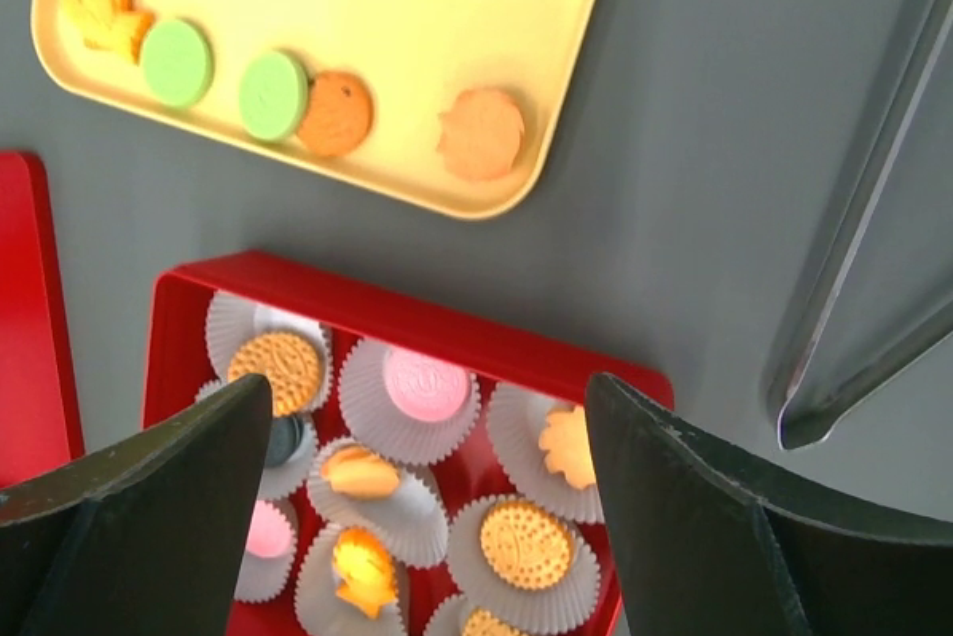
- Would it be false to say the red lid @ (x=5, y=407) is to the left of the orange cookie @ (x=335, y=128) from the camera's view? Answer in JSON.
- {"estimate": "no"}
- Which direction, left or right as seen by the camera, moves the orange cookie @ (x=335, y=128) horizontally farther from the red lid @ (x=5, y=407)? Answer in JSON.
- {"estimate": "right"}
